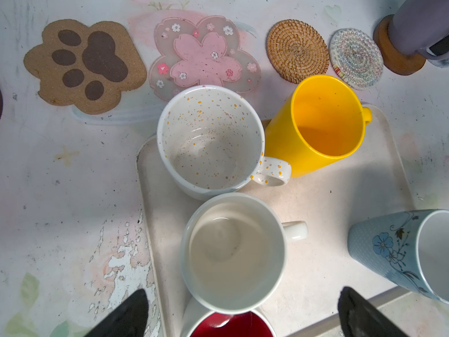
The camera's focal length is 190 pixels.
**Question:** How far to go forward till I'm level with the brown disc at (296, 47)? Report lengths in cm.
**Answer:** The brown disc at (296, 47): 30.3 centimeters.

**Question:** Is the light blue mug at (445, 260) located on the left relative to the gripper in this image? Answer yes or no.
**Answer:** No.

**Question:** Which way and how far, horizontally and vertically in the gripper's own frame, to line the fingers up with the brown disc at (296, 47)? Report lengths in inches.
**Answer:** To line the gripper up with the brown disc at (296, 47) in its own frame, it should move 3.3 inches right and 4.8 inches up.

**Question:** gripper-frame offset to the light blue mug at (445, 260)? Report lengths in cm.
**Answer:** It's 21.4 centimeters right, 7.7 centimeters down and 8.5 centimeters forward.

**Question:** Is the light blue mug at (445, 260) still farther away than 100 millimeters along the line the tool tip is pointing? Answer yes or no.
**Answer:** No.

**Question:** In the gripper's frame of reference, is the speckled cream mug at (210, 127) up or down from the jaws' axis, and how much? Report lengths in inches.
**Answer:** The gripper should go 1.3 inches up.

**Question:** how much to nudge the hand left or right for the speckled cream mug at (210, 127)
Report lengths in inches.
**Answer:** Something like 1.6 inches left.

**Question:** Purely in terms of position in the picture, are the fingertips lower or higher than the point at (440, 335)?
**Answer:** In the picture, the fingertips appear higher than the point at (440, 335).

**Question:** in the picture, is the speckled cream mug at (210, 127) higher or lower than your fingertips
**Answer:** The speckled cream mug at (210, 127) is higher in the picture.

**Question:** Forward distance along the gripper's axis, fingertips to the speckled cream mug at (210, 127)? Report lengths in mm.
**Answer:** Looks like 173 millimeters.

